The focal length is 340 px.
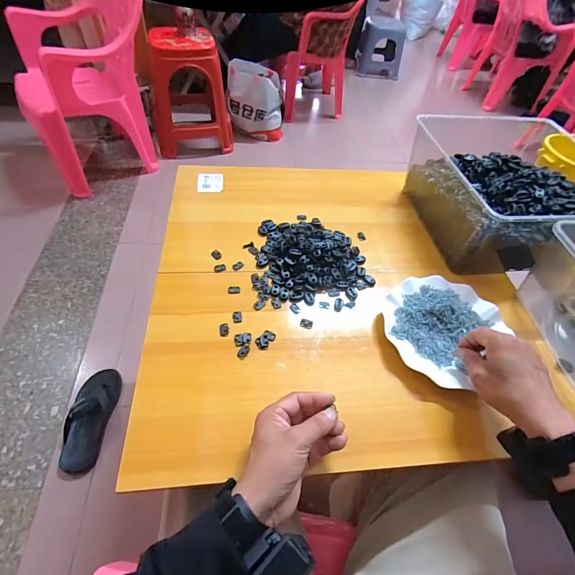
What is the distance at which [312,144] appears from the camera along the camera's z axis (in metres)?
1.882

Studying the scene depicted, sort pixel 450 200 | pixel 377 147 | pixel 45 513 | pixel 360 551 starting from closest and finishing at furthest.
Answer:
pixel 360 551
pixel 450 200
pixel 45 513
pixel 377 147

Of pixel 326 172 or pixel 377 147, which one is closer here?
pixel 326 172

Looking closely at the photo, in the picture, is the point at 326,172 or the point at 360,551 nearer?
the point at 360,551

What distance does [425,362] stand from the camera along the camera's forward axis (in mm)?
465

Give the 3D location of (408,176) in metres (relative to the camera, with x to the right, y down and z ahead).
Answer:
(0.253, -0.233, 0.710)

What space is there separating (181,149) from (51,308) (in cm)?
96.2

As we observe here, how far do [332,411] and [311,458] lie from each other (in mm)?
56

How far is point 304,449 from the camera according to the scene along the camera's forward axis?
32.6cm

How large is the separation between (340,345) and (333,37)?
190.1 centimetres

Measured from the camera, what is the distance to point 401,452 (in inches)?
16.24

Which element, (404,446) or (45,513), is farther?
(45,513)

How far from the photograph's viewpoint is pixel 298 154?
71.78 inches

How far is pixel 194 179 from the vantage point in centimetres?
69.3

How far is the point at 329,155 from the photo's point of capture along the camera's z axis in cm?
176.4

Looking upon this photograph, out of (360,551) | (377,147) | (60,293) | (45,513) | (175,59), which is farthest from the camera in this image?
(377,147)

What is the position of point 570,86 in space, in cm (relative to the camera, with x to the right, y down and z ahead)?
(141.9, -100.5, 169.9)

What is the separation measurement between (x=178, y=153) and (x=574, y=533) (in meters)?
1.778

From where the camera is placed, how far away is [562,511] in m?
0.325

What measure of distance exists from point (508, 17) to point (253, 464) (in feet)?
9.468

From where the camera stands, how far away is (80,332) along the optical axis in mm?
1009

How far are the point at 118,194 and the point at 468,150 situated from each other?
169.7 cm

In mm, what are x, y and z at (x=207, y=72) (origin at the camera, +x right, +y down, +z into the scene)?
(-350, -940, 1481)
